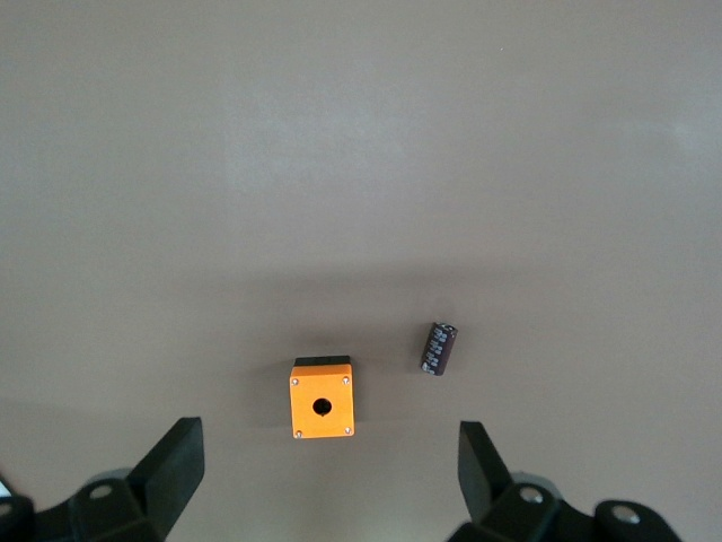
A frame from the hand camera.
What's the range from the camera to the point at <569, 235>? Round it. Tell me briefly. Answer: Close to 22 inches.
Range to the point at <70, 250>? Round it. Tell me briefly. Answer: The point at <70, 250> sits about 21 inches away.
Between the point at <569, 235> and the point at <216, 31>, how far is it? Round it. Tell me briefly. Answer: Close to 19 inches.
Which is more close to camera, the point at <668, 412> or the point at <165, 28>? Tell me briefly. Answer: The point at <165, 28> is closer.
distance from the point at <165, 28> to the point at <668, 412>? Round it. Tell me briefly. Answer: Approximately 32 inches.
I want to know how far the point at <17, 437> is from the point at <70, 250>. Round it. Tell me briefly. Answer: The distance is about 10 inches.
